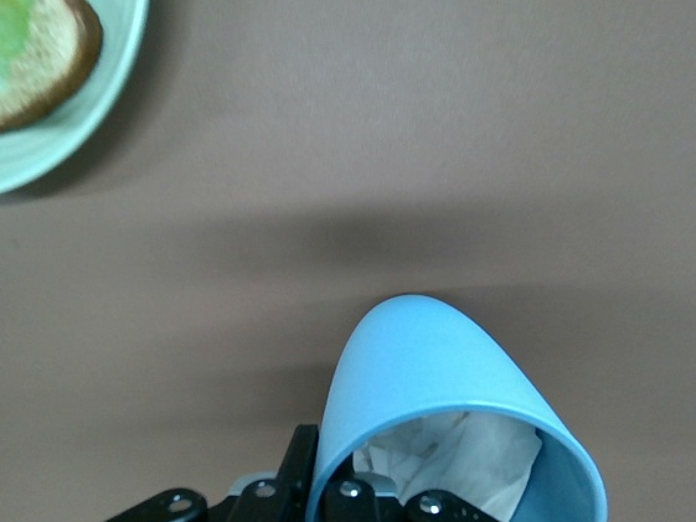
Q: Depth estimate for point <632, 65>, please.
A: approx. 199 millimeters
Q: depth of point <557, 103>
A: approx. 204 millimeters
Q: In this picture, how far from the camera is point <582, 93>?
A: approx. 203 millimeters
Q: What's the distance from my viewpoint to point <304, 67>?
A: approx. 208 millimeters
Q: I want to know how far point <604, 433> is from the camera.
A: approx. 234 millimeters
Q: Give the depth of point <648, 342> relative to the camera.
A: approx. 223 millimeters
